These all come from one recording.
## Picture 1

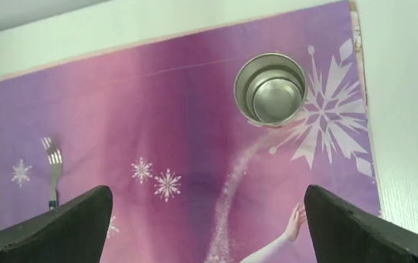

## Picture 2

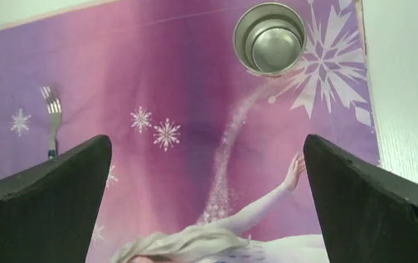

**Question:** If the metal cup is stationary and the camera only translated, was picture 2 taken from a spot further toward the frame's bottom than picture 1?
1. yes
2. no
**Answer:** 1

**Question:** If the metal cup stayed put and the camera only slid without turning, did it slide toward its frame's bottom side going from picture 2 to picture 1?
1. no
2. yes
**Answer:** 1

